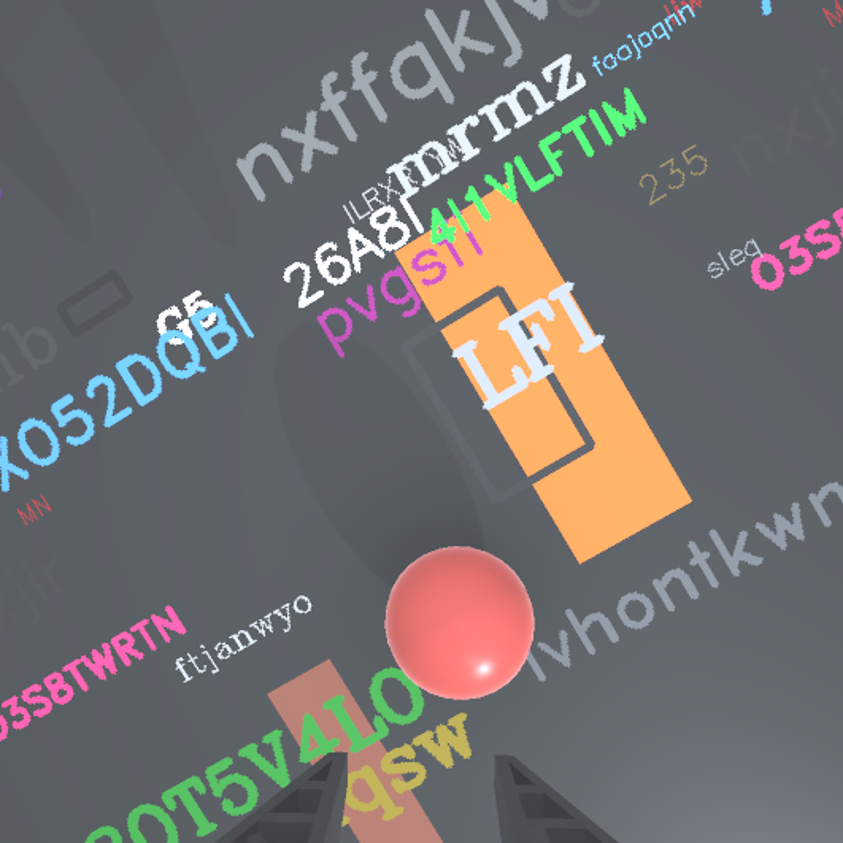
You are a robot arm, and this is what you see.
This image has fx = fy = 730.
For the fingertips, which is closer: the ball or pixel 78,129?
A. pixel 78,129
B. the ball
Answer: B.
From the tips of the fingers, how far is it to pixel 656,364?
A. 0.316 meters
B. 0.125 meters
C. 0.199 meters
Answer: B.
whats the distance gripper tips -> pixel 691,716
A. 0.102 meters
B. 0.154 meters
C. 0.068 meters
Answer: A.
